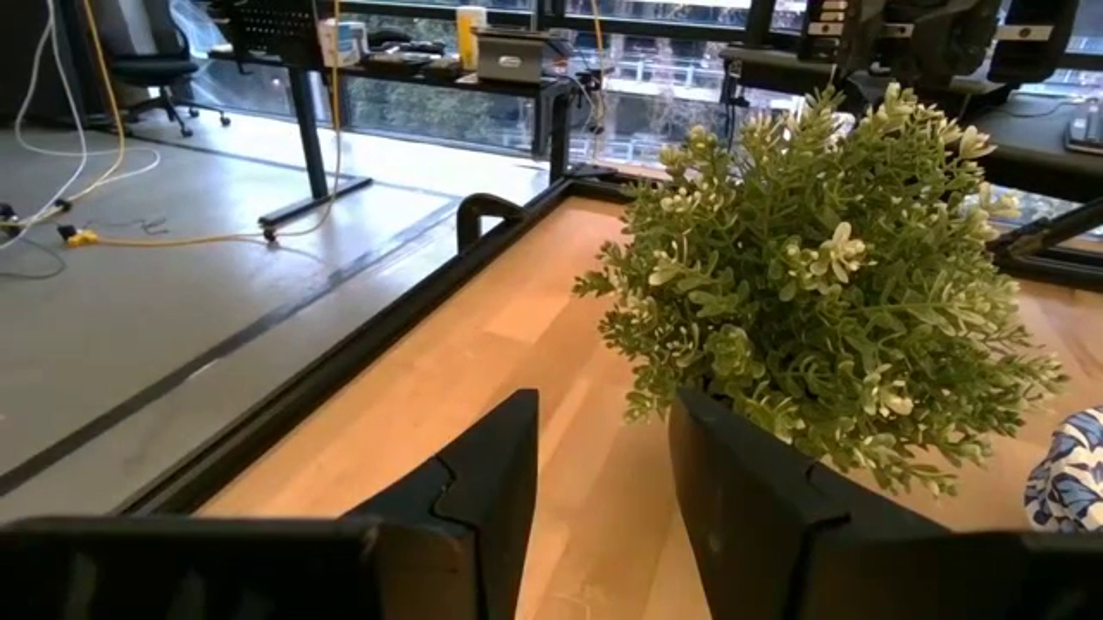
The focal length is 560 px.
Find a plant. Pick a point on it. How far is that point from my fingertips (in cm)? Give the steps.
Where the fingertips would meet: pixel (608, 412), depth ≈ 11.0 cm
Plant: pixel (814, 295), depth ≈ 20.2 cm
Forward = object depth - fingertip depth = 20.2 - 11.0 = 9.2 cm
Right of the fingertips ≈ 8.4 cm
Down from the fingertips ≈ -2.6 cm
Total distance = √(forward² + right² + down²) = √(9.2² + 8.4² + (-2.6)²) = 12.7 cm
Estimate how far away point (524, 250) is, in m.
0.57
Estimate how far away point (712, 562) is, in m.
0.08
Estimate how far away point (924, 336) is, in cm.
19.3
